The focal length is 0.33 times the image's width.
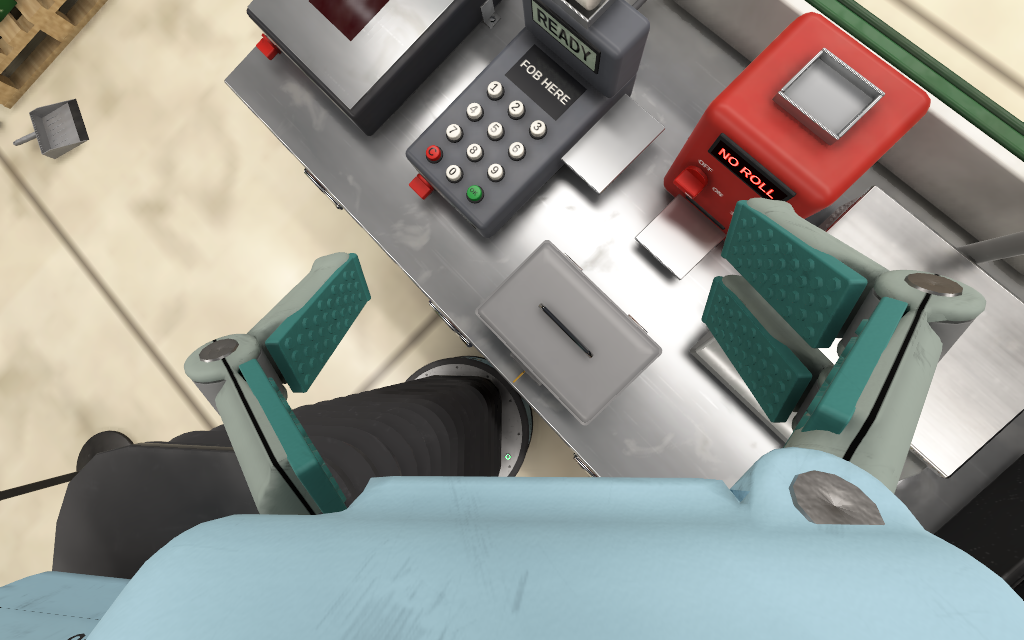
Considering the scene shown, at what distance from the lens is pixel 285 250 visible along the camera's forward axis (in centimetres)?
168.2

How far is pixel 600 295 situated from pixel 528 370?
6.29 inches

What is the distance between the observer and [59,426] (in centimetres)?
177.1

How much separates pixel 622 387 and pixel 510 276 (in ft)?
0.782

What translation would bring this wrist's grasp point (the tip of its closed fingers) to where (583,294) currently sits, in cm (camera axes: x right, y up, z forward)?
(10.0, 2.1, 43.7)

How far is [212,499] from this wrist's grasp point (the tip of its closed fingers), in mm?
426

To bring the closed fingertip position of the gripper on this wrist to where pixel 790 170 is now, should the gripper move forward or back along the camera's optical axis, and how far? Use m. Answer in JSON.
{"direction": "forward", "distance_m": 0.286}

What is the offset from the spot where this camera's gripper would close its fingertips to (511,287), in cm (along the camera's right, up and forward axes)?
(-0.9, 3.3, 45.2)

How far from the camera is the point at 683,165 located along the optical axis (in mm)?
540

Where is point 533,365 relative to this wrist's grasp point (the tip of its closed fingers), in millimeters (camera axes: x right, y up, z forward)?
(25, -86, 440)

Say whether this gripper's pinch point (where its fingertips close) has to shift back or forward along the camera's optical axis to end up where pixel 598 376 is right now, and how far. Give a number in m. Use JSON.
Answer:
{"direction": "forward", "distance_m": 0.426}

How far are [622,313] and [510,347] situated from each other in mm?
177

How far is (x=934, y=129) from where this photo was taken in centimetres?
51.0

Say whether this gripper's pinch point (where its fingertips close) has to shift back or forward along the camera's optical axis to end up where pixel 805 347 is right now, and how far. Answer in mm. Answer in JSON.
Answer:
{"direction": "back", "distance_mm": 33}

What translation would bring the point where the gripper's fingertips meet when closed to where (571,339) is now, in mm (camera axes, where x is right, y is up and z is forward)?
(80, -46, 428)

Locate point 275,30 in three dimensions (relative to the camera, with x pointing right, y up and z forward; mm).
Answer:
(-428, 524, 677)

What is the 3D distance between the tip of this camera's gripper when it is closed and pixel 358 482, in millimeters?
381

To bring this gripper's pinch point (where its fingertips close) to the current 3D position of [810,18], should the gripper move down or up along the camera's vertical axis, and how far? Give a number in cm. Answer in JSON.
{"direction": "up", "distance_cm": 32.1}

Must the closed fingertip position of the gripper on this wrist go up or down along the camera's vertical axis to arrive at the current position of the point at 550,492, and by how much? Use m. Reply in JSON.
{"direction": "down", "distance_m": 0.037}

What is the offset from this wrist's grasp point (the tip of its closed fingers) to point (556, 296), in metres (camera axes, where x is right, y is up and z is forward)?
(0.060, 0.019, 0.442)
